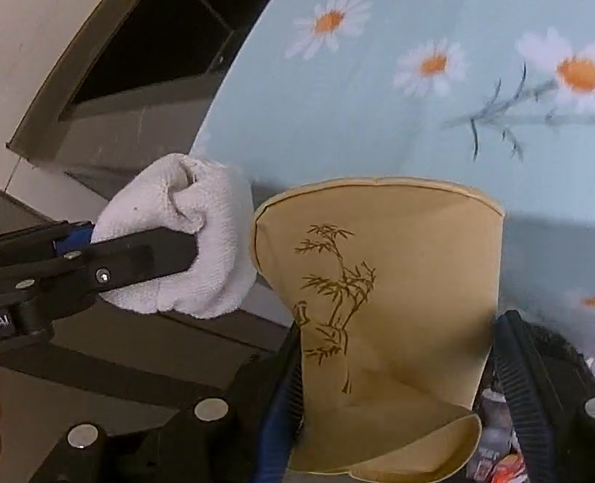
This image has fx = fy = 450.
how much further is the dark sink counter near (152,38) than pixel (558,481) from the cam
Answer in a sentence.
Taking pixel (558,481) as the reference, the dark sink counter near (152,38) is farther away by 23.7 in.

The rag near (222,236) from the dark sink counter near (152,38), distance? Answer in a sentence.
The direct distance between the rag near (222,236) and the dark sink counter near (152,38) works out to 24.8 in.

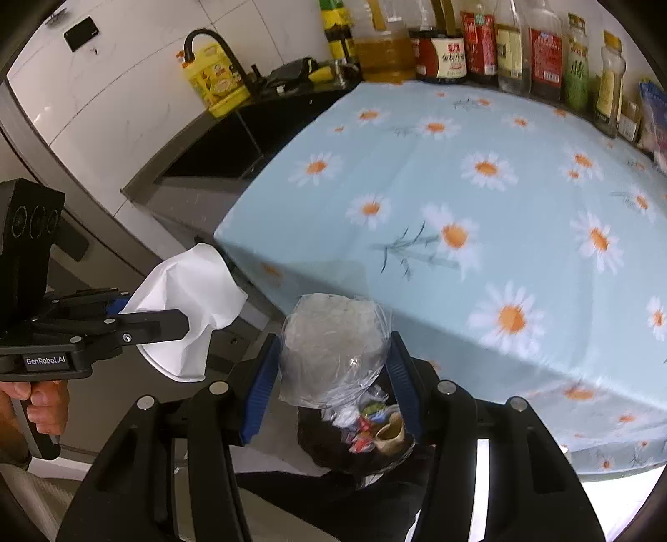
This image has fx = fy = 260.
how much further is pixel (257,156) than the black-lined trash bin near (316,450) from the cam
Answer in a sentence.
Taking the black-lined trash bin near (316,450) as the reference, pixel (257,156) is farther away by 11.7 in.

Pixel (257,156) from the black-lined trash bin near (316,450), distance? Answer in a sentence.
The direct distance between pixel (257,156) and the black-lined trash bin near (316,450) works out to 31.3 in.

